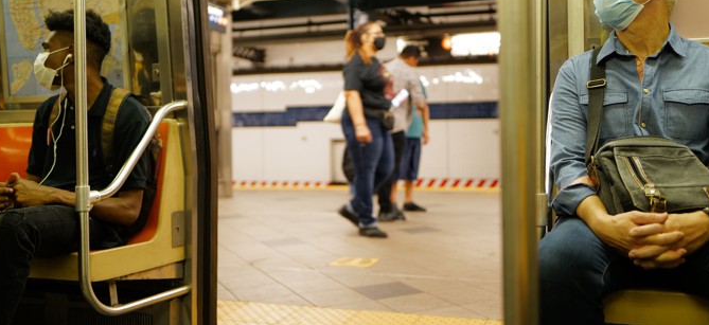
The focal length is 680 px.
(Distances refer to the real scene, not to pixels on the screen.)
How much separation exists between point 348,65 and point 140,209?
3479mm

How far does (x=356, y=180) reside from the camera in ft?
18.2

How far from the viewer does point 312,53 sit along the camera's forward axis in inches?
619

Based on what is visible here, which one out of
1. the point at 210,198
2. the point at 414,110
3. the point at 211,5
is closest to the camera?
the point at 210,198

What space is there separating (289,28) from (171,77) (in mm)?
13595

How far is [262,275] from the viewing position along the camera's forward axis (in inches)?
165

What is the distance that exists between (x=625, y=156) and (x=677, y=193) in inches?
6.5

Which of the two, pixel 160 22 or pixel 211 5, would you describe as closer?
pixel 160 22

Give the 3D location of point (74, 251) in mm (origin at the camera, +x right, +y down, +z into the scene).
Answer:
(-950, 302, 2335)

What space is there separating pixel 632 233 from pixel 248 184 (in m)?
12.8

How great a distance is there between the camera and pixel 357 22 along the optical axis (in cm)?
1137

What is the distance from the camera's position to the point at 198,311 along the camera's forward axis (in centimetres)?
272

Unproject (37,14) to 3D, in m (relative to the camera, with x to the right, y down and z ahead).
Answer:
(-1.51, -0.71, 3.25)

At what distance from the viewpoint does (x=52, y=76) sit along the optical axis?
261 cm

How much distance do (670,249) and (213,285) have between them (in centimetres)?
177

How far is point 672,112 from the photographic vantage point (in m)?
1.96

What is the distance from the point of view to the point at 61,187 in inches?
102

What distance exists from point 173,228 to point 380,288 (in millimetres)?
1454

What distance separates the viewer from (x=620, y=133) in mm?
1994

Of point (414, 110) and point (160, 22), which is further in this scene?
point (414, 110)

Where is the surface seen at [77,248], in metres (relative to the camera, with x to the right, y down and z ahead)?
(-0.93, 0.29, 2.32)

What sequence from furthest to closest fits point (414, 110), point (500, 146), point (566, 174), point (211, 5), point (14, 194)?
point (211, 5) > point (414, 110) > point (14, 194) > point (566, 174) > point (500, 146)

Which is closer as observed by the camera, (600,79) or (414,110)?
(600,79)
